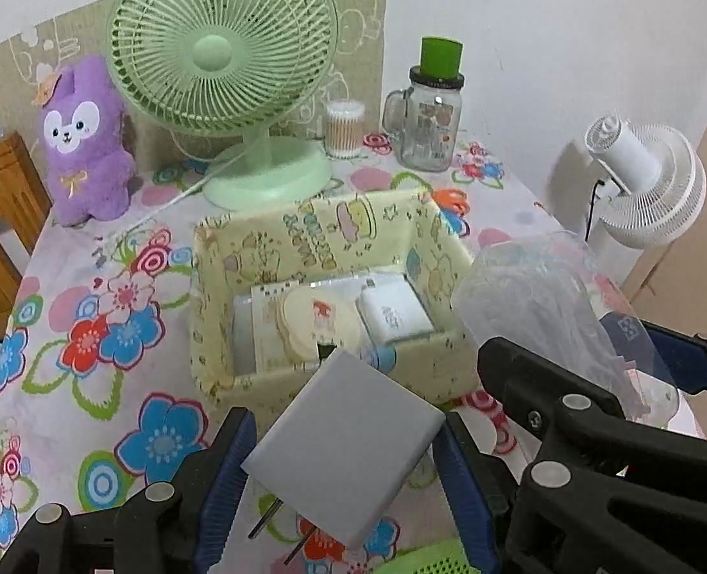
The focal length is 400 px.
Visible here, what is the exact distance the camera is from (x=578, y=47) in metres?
0.587

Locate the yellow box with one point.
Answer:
[330,245]

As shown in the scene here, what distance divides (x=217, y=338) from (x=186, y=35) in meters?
0.255

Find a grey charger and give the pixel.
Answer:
[347,443]

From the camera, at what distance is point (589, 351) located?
11.6 cm

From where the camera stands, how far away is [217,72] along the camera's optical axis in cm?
29.8

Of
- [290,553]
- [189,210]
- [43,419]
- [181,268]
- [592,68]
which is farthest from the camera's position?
[592,68]

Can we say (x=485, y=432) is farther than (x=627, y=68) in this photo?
No

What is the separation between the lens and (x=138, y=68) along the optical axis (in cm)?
28.2

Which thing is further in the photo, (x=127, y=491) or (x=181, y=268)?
(x=181, y=268)

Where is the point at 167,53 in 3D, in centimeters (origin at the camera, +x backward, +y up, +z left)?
(-27.2, 20.7, 15.9)

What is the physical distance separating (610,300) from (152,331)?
1.200ft

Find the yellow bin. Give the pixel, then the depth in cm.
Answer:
[298,235], 33.0 cm

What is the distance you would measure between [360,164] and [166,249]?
0.965ft

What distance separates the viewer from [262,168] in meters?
0.491

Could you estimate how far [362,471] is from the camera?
3.70 inches

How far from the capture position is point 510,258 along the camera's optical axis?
144 millimetres

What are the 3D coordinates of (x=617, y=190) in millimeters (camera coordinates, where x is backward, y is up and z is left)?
(-672, 209, -549)

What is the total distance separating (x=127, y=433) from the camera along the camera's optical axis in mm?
274

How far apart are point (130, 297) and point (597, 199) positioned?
83.5cm
